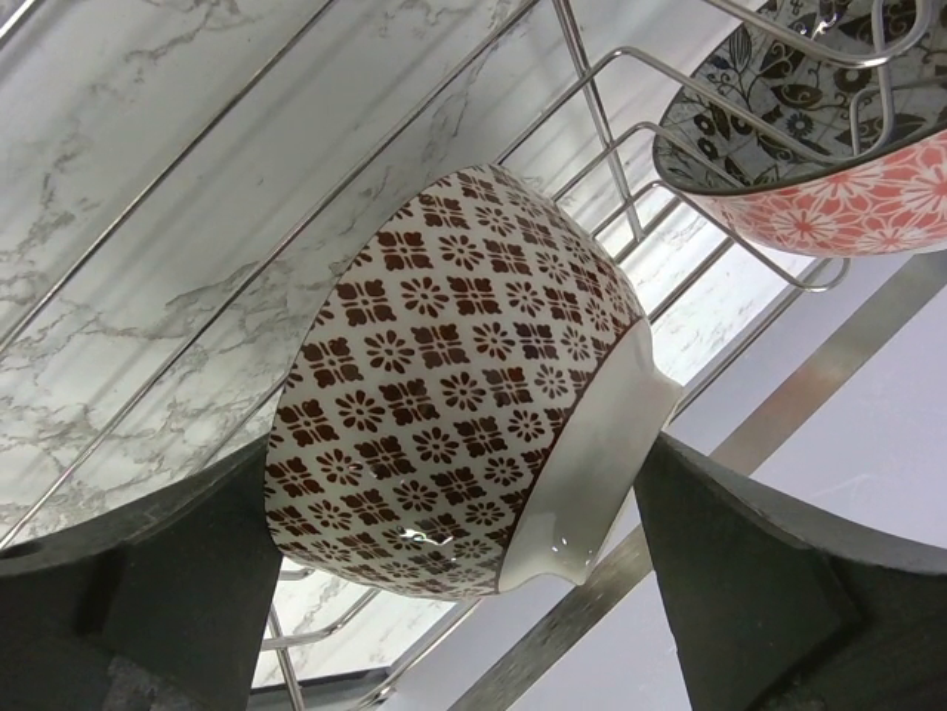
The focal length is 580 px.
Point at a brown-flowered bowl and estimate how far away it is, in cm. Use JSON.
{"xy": [429, 385], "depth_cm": 9.6}
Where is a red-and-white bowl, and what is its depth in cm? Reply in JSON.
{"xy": [830, 182], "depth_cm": 11.3}
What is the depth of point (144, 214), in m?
0.13
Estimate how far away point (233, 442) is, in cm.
20.1
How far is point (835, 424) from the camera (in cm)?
48.9
